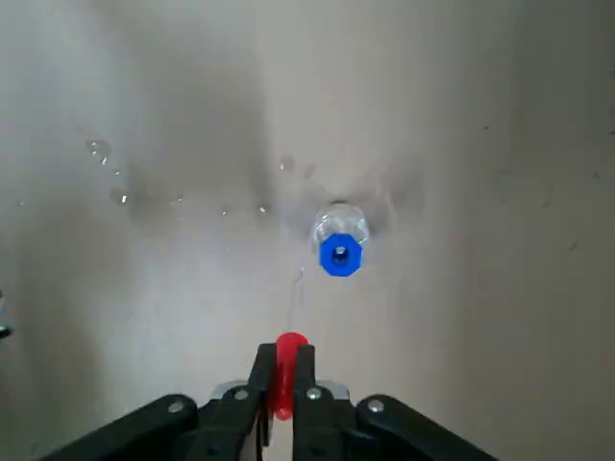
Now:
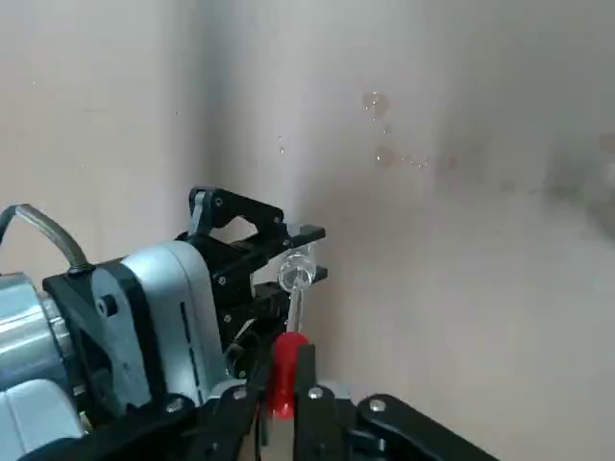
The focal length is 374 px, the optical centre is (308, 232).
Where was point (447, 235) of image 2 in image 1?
[190, 258]
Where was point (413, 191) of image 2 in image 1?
[152, 224]
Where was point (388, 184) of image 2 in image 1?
[129, 221]
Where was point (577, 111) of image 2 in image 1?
[257, 141]
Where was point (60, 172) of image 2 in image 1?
out of view
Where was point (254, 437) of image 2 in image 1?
on the gripper
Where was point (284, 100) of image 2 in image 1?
[8, 151]
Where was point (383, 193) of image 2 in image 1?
[127, 229]
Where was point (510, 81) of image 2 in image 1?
[204, 119]
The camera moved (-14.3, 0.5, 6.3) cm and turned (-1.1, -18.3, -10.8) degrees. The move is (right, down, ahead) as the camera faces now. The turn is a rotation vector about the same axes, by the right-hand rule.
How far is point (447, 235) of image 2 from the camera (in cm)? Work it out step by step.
Match in image 1: (190, 258)
Lens distortion: small
Corrected for the turn = (190, 258) rotated by (1.1, 18.3, 10.8) degrees = (311, 239)
Shift in x = 311 - 447 = -136 px
Pixels from centre = 311 - 308 = 3 px
Depth = (focal length * move right - pixels from centre * move ahead) / shift = (374 * (-14.3) - 3 * 6.3) / (-136) = (-5348.2 - 18.9) / (-136) = -5367.1 / (-136) = 39.5 cm
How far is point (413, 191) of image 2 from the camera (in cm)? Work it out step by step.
Match in image 1: (152, 224)
Lens distortion: small
Corrected for the turn = (152, 224) rotated by (1.1, 18.3, 10.8) degrees = (283, 201)
Shift in x = 283 - 413 = -130 px
Pixels from centre = 283 - 308 = -25 px
Depth = (focal length * move right - pixels from centre * move ahead) / shift = (374 * (-14.3) - (-25) * 6.3) / (-130) = (-5348.2 - (-157.5)) / (-130) = -5190.7 / (-130) = 39.9 cm
